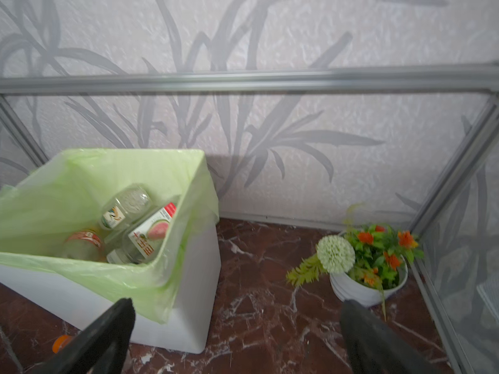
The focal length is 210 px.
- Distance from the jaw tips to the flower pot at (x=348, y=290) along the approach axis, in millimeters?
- 217 millimeters
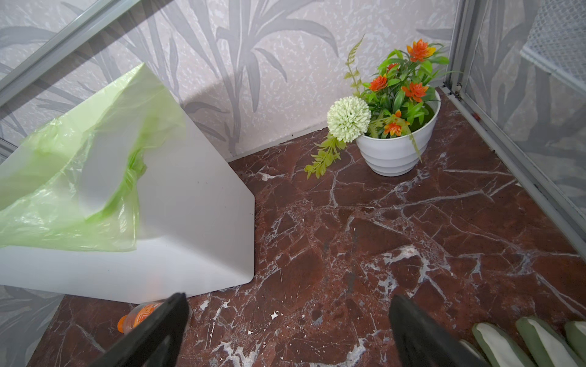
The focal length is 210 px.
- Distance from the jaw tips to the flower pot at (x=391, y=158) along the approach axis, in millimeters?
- 255 millimeters
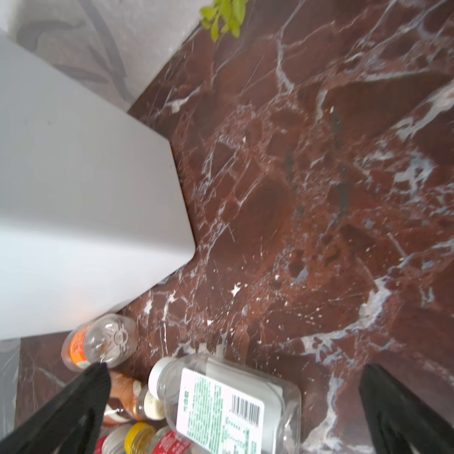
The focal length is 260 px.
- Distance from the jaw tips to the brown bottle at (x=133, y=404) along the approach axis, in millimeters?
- 118 millimeters
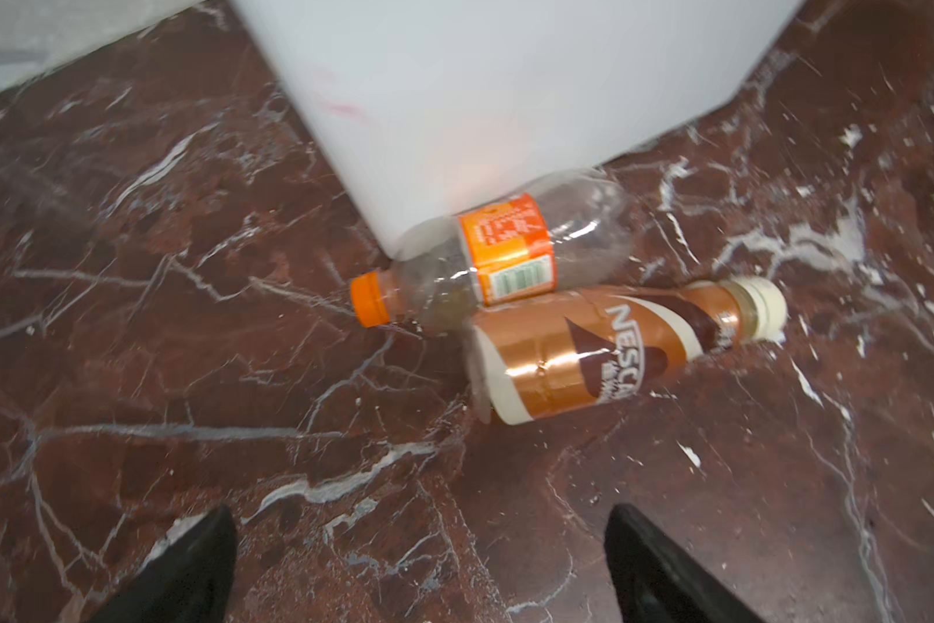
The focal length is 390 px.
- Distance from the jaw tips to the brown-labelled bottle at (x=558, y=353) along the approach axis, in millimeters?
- 90 millimeters
